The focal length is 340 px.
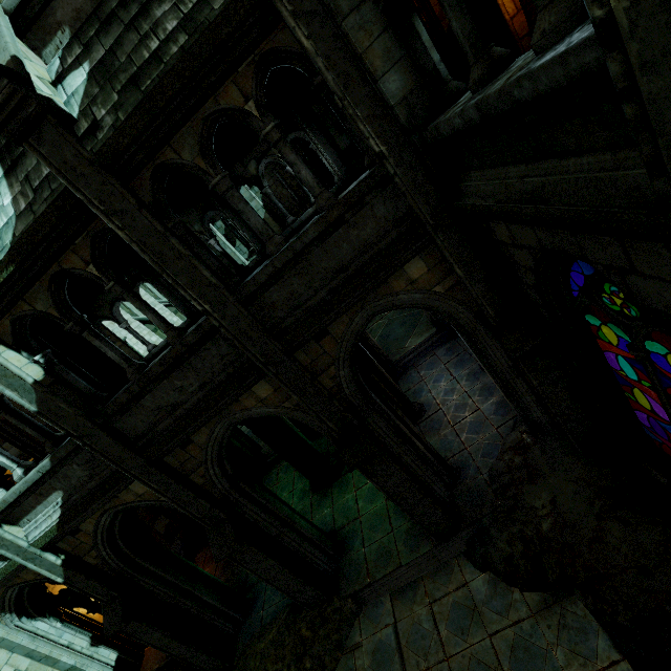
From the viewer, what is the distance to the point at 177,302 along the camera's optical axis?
10.5 m

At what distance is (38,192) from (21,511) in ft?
19.4

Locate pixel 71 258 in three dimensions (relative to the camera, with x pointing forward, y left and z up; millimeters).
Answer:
(4805, 3776, 1104)

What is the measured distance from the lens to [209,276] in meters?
4.66

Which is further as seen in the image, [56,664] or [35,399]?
[56,664]

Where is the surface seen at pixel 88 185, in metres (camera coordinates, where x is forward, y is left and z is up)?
(4.16, 3.06, 1.86)

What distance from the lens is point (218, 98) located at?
421cm

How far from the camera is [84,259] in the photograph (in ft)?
15.8

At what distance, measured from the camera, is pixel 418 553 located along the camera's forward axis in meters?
6.84

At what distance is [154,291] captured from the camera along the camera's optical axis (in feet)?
69.8

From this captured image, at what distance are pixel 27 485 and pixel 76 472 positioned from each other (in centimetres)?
77

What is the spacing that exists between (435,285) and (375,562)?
241 inches

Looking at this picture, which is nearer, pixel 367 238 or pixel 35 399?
pixel 367 238

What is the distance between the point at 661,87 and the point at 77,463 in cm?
825

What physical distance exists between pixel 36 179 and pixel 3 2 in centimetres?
244

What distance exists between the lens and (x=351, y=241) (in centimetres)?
489

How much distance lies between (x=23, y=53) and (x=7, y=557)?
27.8ft

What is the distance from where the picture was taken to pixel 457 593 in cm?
607

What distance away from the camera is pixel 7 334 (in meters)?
5.16

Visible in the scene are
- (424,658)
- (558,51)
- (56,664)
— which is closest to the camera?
(558,51)

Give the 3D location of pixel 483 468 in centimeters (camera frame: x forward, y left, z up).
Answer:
(725, -321, -287)

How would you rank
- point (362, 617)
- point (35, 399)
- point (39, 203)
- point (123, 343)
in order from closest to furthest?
point (39, 203)
point (35, 399)
point (362, 617)
point (123, 343)

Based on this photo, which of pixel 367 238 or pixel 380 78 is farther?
pixel 367 238
